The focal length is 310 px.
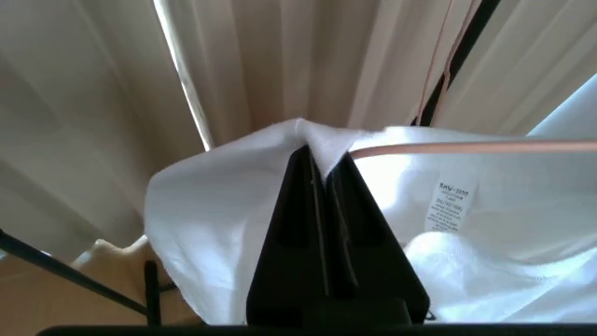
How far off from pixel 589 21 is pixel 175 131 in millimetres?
1149

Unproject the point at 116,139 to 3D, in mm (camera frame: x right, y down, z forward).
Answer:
(-409, -57, 688)

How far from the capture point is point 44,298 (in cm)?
109.1

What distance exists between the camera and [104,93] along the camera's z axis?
0.584 m

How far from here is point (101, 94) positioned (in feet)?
1.914

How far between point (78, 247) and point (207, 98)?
770 millimetres

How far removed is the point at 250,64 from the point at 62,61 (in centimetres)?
33.3

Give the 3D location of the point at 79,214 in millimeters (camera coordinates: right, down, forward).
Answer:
(-625, 144, 870)

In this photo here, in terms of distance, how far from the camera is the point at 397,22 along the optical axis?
656 mm

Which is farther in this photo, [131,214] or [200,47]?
[131,214]

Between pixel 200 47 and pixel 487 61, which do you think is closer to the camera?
pixel 200 47

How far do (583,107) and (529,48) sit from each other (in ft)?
1.666

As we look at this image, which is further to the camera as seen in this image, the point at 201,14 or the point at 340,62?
the point at 340,62

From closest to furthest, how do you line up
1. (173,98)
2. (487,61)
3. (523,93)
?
(173,98) < (487,61) < (523,93)

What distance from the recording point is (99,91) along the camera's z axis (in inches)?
22.72

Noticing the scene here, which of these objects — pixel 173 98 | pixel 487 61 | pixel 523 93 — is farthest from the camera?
pixel 523 93

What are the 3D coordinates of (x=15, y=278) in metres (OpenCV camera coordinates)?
(-1.058, 0.434, 1.134)

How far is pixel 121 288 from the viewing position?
3.604 ft

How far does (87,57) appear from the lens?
51.8 cm

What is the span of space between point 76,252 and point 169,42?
2.943 ft

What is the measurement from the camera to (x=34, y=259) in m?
0.524

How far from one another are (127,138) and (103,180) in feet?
0.579

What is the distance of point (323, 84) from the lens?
753 millimetres
